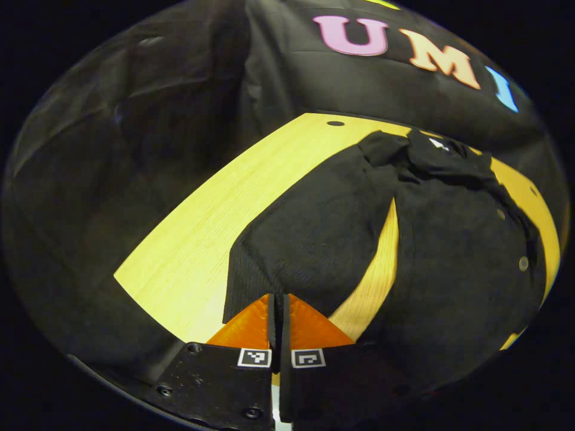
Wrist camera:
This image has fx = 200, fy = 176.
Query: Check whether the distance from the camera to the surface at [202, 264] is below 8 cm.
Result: No.
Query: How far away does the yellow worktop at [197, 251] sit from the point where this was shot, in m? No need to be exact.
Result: 0.17 m, roughly.
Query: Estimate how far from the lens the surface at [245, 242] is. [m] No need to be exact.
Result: It's roughly 0.17 m from the lens.
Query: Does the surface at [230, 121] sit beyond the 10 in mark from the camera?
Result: Yes.
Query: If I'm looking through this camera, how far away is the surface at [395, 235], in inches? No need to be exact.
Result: Maybe 7 in.
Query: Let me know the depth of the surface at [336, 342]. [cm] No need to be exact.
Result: About 7 cm from the camera.
